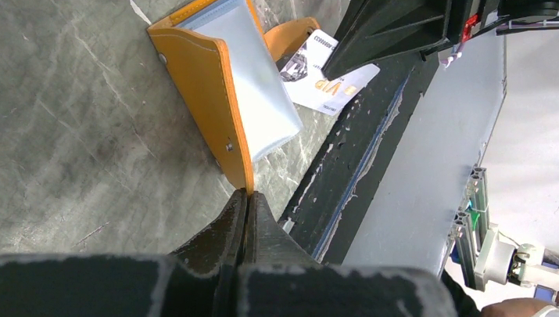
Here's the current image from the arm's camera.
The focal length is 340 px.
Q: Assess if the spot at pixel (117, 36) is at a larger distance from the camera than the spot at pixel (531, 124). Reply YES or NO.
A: NO
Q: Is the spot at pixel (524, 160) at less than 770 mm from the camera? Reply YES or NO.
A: NO
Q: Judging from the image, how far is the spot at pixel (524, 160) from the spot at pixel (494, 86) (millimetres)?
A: 770
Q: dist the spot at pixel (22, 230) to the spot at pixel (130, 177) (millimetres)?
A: 54
